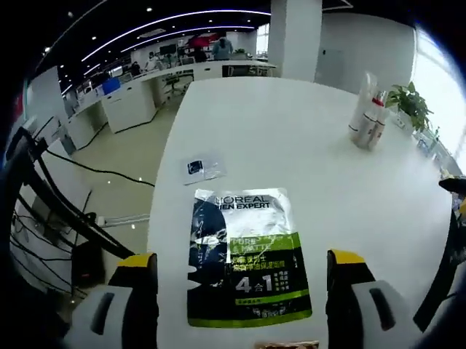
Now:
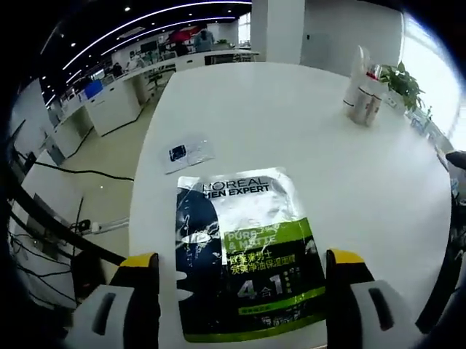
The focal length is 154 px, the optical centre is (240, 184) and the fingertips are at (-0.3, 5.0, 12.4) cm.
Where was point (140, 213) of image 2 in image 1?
[160, 214]
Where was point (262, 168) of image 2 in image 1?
[266, 187]
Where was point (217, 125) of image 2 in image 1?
[230, 144]
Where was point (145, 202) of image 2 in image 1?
[164, 207]
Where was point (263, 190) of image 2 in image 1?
[264, 207]
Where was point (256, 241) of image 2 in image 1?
[255, 247]
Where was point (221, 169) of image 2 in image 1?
[232, 186]
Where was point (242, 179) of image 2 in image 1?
[248, 196]
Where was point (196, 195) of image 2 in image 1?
[210, 206]
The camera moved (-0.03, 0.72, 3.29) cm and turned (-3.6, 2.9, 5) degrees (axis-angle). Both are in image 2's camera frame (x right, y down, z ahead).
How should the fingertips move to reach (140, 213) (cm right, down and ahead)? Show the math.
In image 1: (160, 214)
Lens distortion: too large to triangulate
Depth ≈ 13.4 cm
Right of the camera ≈ -10.4 cm
Down from the camera ≈ 3.0 cm
From the fingertips = (right, down, depth) − fingertips = (-10.4, 3.0, 13.4) − (-0.3, 5.0, 12.4) = (-10.1, -2.0, 1.0) cm
Between the fingers? no
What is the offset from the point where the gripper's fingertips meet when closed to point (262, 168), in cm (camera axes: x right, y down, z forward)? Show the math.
In image 1: (266, 187)
Lens distortion: small
Without the rotation = (266, 187) rotated by (3.6, -2.9, -5) degrees = (258, 175)
Disparity in y = 175 − 168 = 7 px, too small to triangulate
Depth ≈ 16.8 cm
Right of the camera = (x − centre x) × depth / focal length = (262 − 240) × 16.8 / 154 = 2.4 cm
Down from the camera = (y − centre y) × depth / focal length = (168 − 184) × 16.8 / 154 = -1.7 cm
From the fingertips = (right, down, depth) − fingertips = (2.4, -1.7, 16.8) − (-0.3, 5.0, 12.4) = (2.7, -6.7, 4.4) cm
Between the fingers? no
